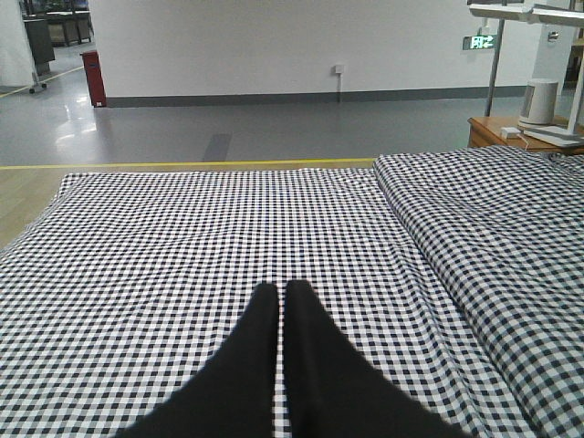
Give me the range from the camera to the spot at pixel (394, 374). around 0.689 m
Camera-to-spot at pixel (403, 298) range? around 0.855 m
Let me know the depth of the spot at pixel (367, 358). around 0.722 m
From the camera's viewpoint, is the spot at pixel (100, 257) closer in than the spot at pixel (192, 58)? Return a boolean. true
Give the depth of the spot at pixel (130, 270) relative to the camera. around 0.964 m
